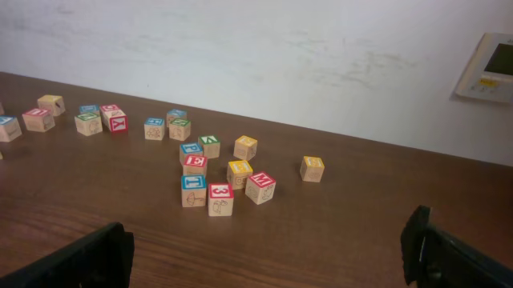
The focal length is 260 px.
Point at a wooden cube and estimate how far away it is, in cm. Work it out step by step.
Location: (313, 165)
Edge pixels: (310, 181), (313, 157)
Apparent size = sqrt((313 - 310)^2 + (181 - 157)^2) = 24 px
Physical size ≈ 4.0 cm
Depth = focal length * physical size / apparent size = 260 * 4.0 / 24 = 43.3 cm
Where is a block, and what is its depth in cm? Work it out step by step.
Location: (220, 189)
Edge pixels: (221, 183), (221, 215)
Apparent size = 215 - 183 = 32 px
Physical size ≈ 4.1 cm
Depth = focal length * physical size / apparent size = 260 * 4.1 / 32 = 33.3 cm
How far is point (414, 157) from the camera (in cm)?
57.2
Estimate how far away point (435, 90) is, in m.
0.548
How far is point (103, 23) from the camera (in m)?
0.581
